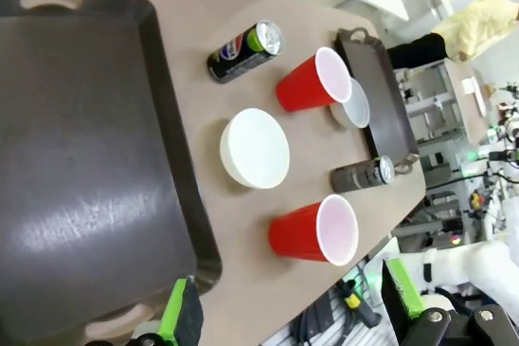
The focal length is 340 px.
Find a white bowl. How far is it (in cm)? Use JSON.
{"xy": [253, 146], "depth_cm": 45.8}
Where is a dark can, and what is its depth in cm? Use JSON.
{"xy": [258, 45], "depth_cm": 42.3}
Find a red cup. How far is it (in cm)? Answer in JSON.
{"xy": [318, 231], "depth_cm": 42.1}
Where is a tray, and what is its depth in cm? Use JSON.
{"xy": [89, 220], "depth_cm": 31.9}
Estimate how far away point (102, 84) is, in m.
0.365
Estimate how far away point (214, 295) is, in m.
0.408
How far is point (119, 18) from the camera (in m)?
0.400
